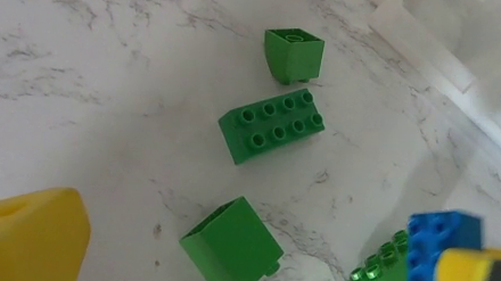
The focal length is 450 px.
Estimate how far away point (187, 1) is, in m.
0.308
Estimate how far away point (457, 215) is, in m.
0.211
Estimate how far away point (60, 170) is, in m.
0.225
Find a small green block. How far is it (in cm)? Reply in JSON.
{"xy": [232, 248], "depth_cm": 22.5}
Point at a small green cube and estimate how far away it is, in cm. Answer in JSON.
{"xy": [293, 51], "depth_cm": 30.5}
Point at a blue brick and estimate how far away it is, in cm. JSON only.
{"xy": [435, 231], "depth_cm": 21.1}
